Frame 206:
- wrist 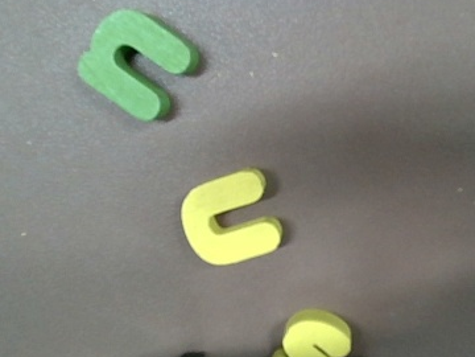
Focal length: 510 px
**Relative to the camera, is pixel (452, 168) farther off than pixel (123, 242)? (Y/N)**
N

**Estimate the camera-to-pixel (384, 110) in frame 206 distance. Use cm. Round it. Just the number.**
13

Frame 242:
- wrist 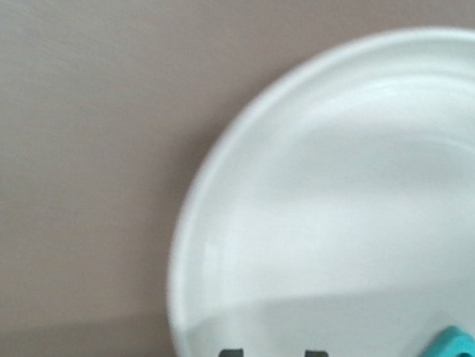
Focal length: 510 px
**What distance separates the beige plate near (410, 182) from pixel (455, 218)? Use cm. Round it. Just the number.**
3

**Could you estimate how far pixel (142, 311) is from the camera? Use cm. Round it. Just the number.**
22

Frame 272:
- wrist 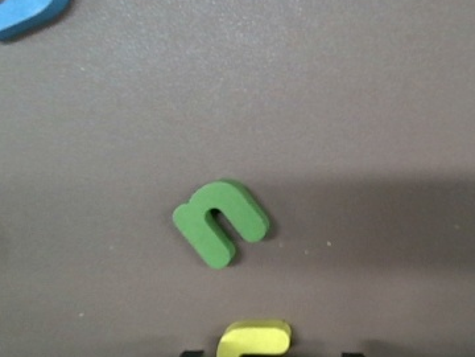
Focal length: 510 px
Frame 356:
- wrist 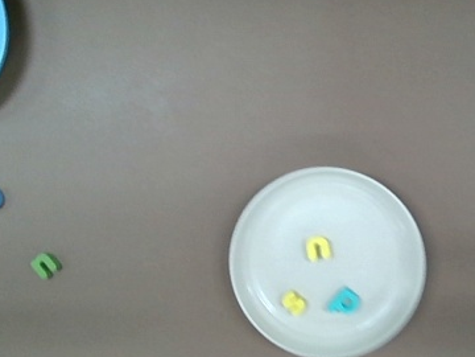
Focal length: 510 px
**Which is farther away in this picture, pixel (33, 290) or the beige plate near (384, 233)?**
pixel (33, 290)

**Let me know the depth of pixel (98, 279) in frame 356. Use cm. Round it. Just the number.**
59

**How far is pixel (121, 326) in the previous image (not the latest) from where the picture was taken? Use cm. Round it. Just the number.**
18

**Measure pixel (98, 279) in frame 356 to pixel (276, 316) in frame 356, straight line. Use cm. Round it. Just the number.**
20

